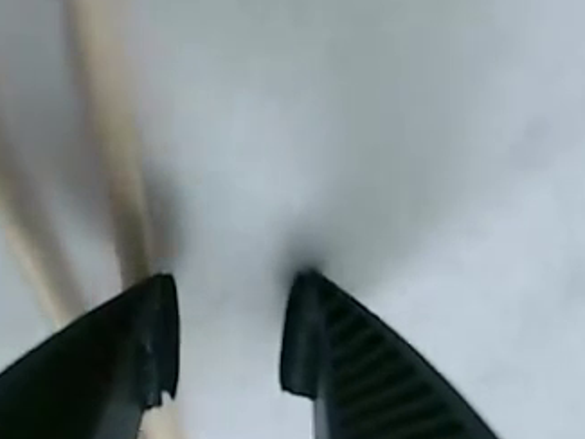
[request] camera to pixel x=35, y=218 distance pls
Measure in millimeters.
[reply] Estimated at 137 mm.
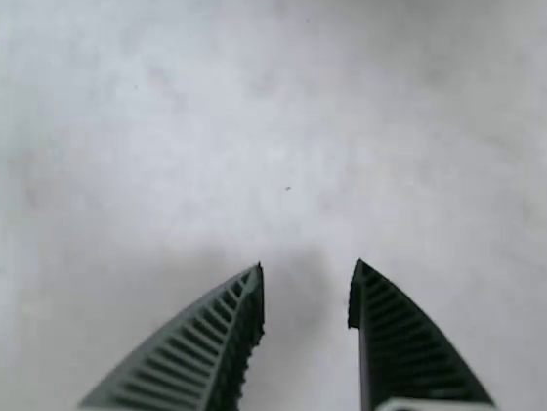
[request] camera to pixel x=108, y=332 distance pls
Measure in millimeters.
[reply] Estimated at 151 mm.
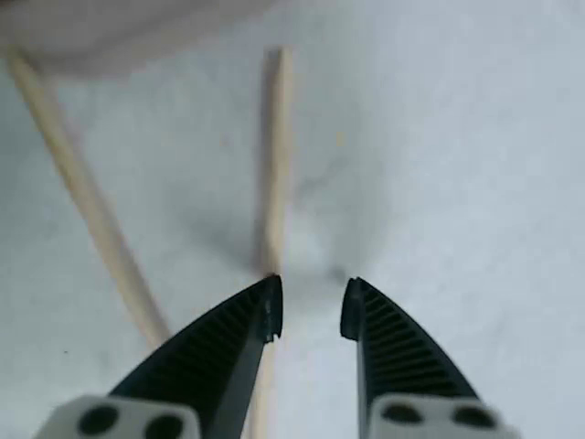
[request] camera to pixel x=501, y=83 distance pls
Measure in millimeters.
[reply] Estimated at 135 mm.
